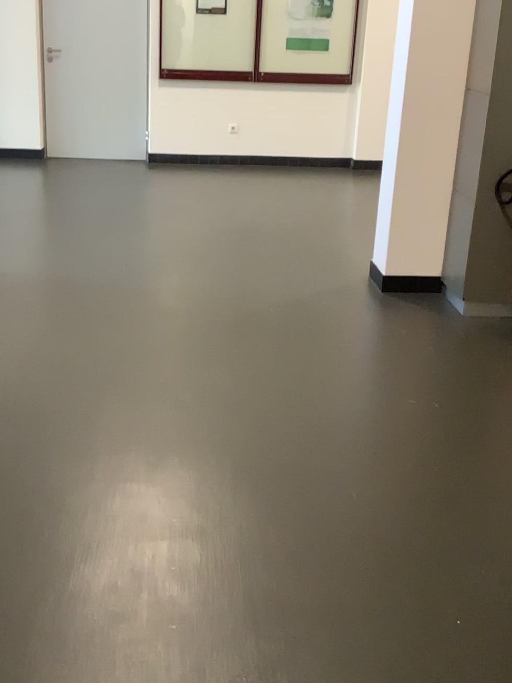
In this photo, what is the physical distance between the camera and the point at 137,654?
1984 mm

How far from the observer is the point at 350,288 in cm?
458

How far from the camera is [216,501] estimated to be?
259 centimetres

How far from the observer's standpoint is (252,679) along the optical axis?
1.94m

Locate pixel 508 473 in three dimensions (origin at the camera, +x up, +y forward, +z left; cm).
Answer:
(-43, 285, -83)

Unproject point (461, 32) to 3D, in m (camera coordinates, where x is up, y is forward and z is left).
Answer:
(1.51, 4.07, -1.00)

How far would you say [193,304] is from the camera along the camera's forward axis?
4.18 meters

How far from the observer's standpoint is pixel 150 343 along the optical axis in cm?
369

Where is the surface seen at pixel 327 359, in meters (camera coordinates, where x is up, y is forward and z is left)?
(-0.07, 3.66, -0.30)

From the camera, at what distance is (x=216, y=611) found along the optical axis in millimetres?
2137

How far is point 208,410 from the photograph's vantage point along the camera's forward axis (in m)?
3.13

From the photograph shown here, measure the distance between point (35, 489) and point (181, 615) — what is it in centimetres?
71

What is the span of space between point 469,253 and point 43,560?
2.71 metres

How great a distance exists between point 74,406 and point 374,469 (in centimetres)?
110

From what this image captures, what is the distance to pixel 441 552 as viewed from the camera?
2.43 m

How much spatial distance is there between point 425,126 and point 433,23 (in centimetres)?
50

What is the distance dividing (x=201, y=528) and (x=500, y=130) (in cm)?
257
